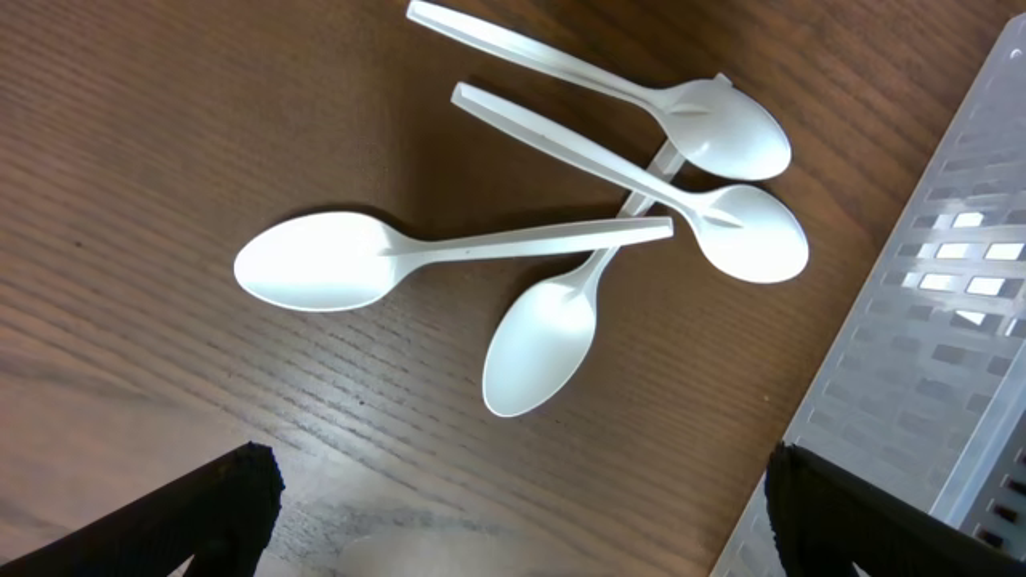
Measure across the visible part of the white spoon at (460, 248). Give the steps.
Physical span ≈ 16.8 cm
Edge pixels: (234, 271), (670, 228)
Span in pixels = sqrt((670 - 234)^2 + (271 - 228)^2) = 438 px
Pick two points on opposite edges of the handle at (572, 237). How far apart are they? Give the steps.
Physical span ≈ 10.0 cm
Edge pixels: (423, 252), (672, 227)
Span in pixels = sqrt((672 - 423)^2 + (252 - 227)^2) = 250 px
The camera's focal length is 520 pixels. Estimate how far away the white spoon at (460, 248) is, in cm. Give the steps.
Distance = focal length * physical span / span in pixels = 520 * 16.8 / 438 = 19.9 cm
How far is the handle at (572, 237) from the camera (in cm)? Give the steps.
Distance = focal length * physical span / span in pixels = 520 * 10.0 / 250 = 20.8 cm
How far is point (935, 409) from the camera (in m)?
0.17
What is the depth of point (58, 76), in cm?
18.9
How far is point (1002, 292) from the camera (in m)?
0.17
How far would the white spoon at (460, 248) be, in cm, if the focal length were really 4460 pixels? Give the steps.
Distance = focal length * physical span / span in pixels = 4460 * 16.8 / 438 = 171.1 cm
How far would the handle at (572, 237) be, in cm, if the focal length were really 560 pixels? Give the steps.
Distance = focal length * physical span / span in pixels = 560 * 10.0 / 250 = 22.4 cm
